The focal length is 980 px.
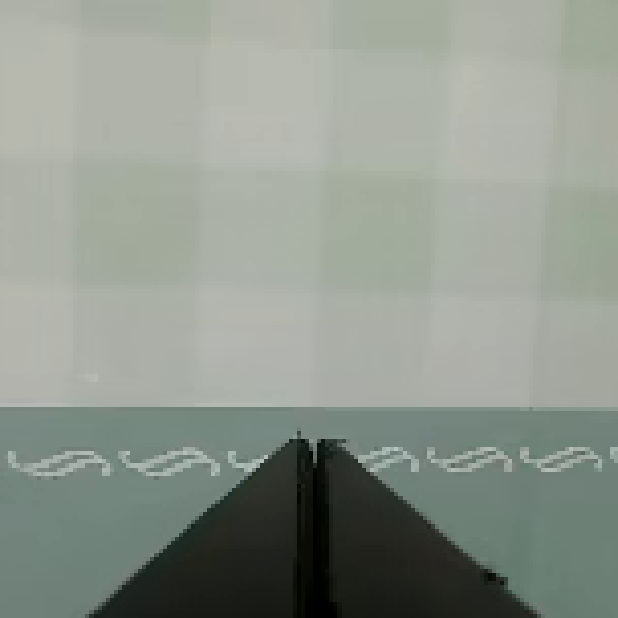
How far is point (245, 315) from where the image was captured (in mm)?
315

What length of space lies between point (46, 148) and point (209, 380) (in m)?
0.088

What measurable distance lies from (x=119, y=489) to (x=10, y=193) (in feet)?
0.326

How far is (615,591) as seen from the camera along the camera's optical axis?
354 mm

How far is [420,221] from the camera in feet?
1.059

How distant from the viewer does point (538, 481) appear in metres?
0.343

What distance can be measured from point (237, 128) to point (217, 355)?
2.86 inches

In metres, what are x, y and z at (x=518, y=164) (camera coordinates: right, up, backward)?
(0.070, 0.048, -0.327)

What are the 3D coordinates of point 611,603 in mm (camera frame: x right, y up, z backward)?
(111, -108, -355)

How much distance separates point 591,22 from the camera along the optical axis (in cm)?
32.5

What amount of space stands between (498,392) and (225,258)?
0.344ft

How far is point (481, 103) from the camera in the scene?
12.67 inches

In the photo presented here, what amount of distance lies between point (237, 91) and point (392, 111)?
0.165ft

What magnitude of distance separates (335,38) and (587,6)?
8.7 centimetres

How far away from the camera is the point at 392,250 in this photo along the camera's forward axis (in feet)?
1.057

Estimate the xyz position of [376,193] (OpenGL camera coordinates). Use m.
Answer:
(0.022, 0.038, -0.319)

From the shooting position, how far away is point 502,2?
31.9 centimetres

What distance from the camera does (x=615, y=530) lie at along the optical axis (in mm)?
351
